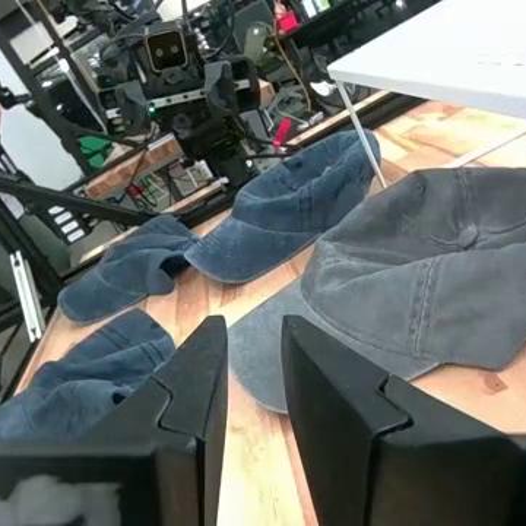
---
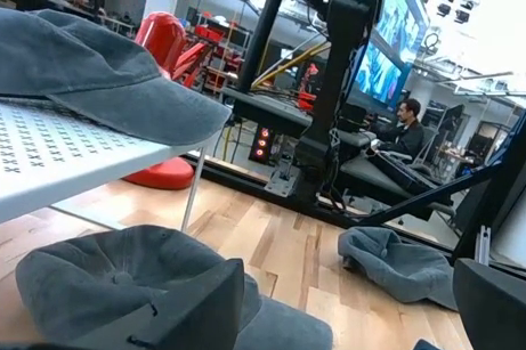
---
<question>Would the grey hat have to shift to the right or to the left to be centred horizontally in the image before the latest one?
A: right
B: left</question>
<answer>B: left</answer>
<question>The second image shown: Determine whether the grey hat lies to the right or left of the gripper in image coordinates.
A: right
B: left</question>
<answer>B: left</answer>
